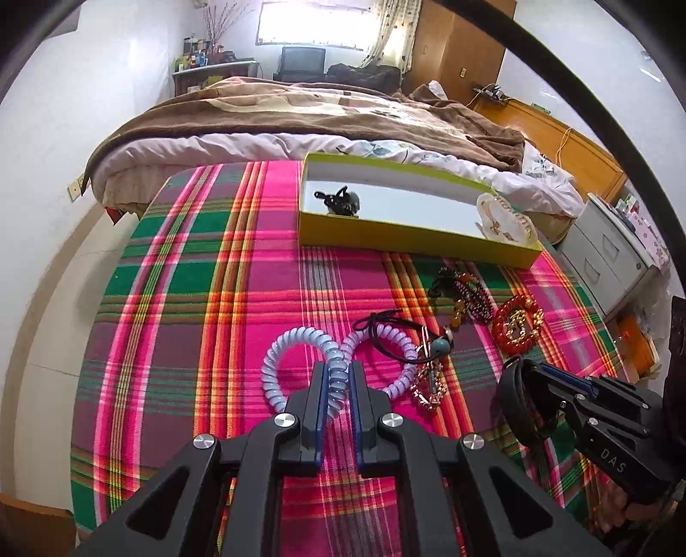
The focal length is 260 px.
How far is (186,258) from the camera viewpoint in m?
0.198

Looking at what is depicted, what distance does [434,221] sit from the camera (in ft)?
0.932

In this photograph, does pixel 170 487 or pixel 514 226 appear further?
pixel 514 226

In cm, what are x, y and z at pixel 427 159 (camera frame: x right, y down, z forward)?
(23.2, -37.4, 60.2)

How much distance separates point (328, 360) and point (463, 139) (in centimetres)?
126.5

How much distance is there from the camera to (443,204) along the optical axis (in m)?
0.320

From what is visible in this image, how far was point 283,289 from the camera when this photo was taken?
193mm

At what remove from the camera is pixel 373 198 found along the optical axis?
11.62 inches

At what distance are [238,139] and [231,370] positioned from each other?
58.9 cm

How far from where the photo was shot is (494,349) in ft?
0.610

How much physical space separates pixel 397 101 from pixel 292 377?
205.0 centimetres

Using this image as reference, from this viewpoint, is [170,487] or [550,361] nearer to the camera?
[170,487]

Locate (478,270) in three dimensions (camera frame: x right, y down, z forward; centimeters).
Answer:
(14.2, -3.0, 24.5)

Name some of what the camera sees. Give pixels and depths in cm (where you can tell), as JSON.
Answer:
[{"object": "plaid tablecloth", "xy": [193, 266], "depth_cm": 19.4}, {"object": "grey drawer cabinet", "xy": [609, 262]}, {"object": "brown blanket", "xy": [300, 107], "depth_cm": 78.1}]

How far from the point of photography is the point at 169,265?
7.49 inches

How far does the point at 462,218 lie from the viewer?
0.305 m

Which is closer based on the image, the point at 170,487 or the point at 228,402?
the point at 170,487

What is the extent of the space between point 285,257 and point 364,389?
5.79 inches
